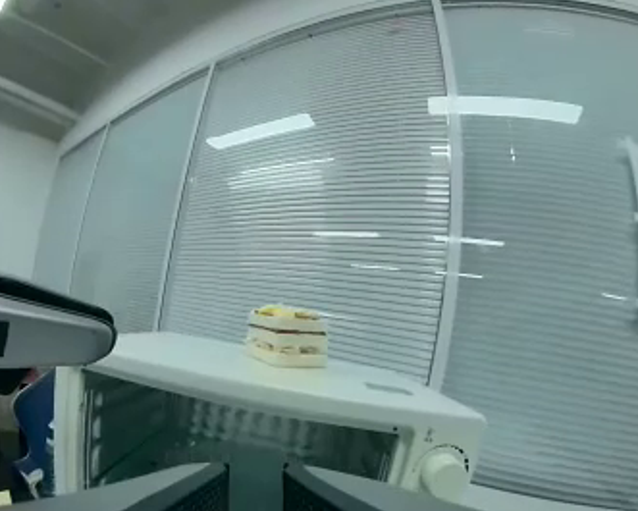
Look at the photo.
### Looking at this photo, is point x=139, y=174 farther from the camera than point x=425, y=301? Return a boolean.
True

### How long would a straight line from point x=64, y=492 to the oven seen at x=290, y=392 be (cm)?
28.2cm

